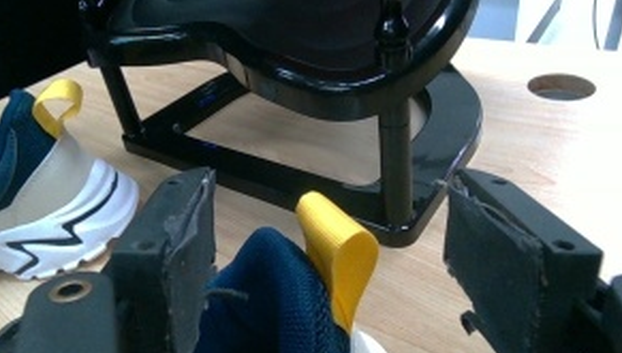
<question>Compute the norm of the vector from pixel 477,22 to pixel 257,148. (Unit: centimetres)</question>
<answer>Close to 153.9 centimetres.</answer>
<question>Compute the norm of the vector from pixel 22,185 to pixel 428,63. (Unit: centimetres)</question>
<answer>Close to 22.7 centimetres.</answer>
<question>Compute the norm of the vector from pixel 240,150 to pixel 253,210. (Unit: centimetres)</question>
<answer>Close to 7.9 centimetres.</answer>
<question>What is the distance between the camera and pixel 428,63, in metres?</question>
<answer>Its depth is about 0.213 metres.</answer>
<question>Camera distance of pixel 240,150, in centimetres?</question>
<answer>Estimated at 37.5 centimetres.</answer>
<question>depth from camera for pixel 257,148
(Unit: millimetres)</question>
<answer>Its depth is about 373 millimetres.</answer>
